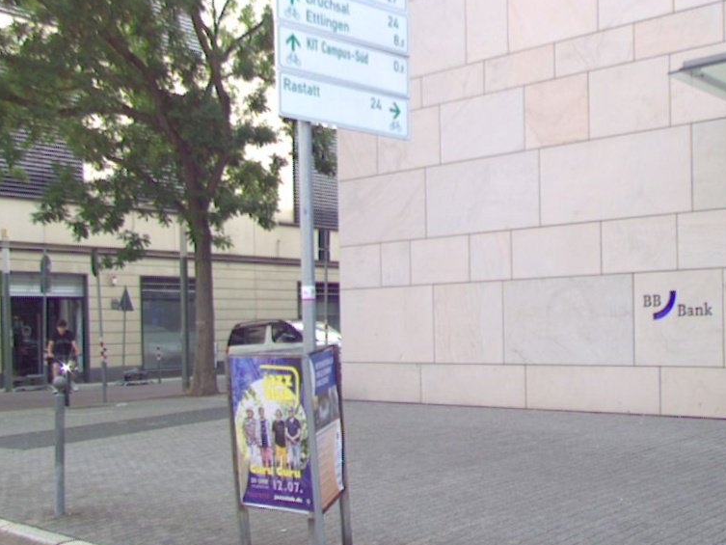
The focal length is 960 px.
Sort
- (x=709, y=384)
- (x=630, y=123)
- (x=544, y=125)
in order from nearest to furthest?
(x=709, y=384)
(x=630, y=123)
(x=544, y=125)

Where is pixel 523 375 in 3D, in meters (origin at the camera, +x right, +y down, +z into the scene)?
(2.14, 1.34, 12.64)

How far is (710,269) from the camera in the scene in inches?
426

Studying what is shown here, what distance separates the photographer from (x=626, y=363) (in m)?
11.5

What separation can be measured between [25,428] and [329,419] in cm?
926

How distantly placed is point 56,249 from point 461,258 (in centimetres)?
2082

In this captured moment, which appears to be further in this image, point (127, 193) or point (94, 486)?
point (127, 193)

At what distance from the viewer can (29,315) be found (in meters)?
31.3

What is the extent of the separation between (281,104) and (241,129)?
13.8m

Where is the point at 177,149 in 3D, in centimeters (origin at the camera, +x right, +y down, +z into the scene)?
(-365, -235, 1967)

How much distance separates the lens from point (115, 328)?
32503 millimetres

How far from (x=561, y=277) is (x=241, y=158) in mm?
11548

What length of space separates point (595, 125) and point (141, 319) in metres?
24.1

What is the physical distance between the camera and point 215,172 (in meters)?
20.4

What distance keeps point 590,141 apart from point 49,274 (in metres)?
22.6

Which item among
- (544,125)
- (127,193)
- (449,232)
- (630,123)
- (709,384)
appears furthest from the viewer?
(127,193)

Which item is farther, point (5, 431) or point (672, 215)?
point (5, 431)

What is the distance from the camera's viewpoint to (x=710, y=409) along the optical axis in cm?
1078

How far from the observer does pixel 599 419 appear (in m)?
11.2

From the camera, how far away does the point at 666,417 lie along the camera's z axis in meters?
10.9

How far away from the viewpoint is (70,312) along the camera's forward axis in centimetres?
3176

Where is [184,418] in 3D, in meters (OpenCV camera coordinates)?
(-2.53, 2.02, 13.83)

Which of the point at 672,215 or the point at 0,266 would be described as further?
the point at 0,266
